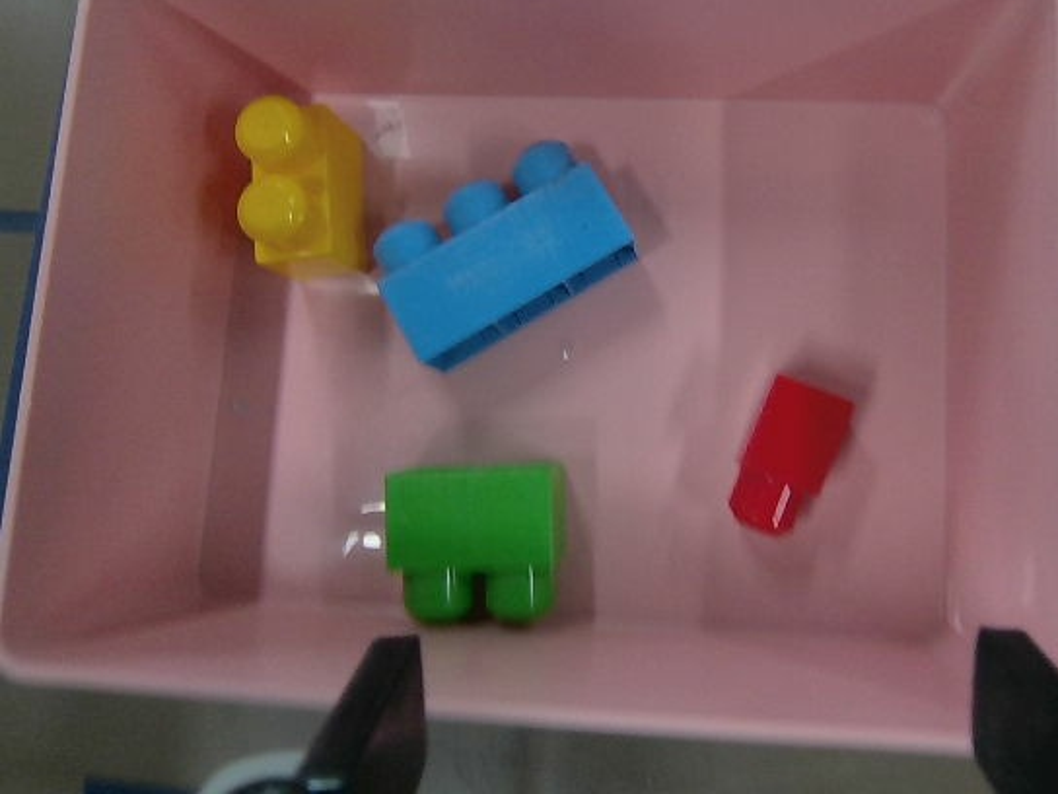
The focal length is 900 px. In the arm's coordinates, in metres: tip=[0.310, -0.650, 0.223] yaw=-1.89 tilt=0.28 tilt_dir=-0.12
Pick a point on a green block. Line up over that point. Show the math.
Green block: pixel (459, 522)
Where the gripper would land: (689, 548)
Error right in the image ≈ -0.089 m
Error up in the image ≈ 0.015 m
Image right, in the arm's axes = (cos(yaw), sin(yaw)) = (cos(-1.89), sin(-1.89)) = (-0.314, -0.949)
Image up, in the arm's axes = (-sin(yaw), cos(yaw)) = (0.949, -0.314)
Move = error right · image right + error up · image up = -0.089 · (-0.314, -0.949) + 0.015 · (0.949, -0.314) = (0.042, 0.080) m
Goal = tip + move = (0.310, -0.650) + (0.042, 0.080) = (0.352, -0.570) m
Distance to move = √(0.042² + 0.080²) = 0.090 m
Lined up already (within 0.02 m)? 0.090 ≥ 0.02, so no
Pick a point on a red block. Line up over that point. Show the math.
Red block: pixel (798, 438)
Where the gripper would land: (689, 548)
Error right in the image ≈ 0.046 m
Error up in the image ≈ 0.045 m
Image right, in the arm's axes = (cos(yaw), sin(yaw)) = (cos(-1.89), sin(-1.89)) = (-0.314, -0.949)
Image up, in the arm's axes = (-sin(yaw), cos(yaw)) = (0.949, -0.314)
Move = error right · image right + error up · image up = 0.046 · (-0.314, -0.949) + 0.045 · (0.949, -0.314) = (0.028, -0.058) m
Goal = tip + move = (0.310, -0.650) + (0.028, -0.058) = (0.338, -0.708) m
Distance to move = √(0.028² + (-0.058)²) = 0.064 m
Lined up already (within 0.02 m)? 0.064 ≥ 0.02, so no
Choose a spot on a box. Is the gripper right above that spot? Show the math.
Box: pixel (827, 133)
Where the gripper would land: (689, 548)
Error right in the image ≈ 0.065 m
Error up in the image ≈ 0.175 m
Image right, in the arm's axes = (cos(yaw), sin(yaw)) = (cos(-1.89), sin(-1.89)) = (-0.314, -0.949)
Image up, in the arm's axes = (-sin(yaw), cos(yaw)) = (0.949, -0.314)
Move = error right · image right + error up · image up = 0.065 · (-0.314, -0.949) + 0.175 · (0.949, -0.314) = (0.146, -0.117) m
Goal = tip + move = (0.310, -0.650) + (0.146, -0.117) = (0.456, -0.767) m
Distance to move = √(0.146² + (-0.117)²) = 0.187 m
Lined up (within 0.02 m)? 0.187 ≥ 0.02, so no
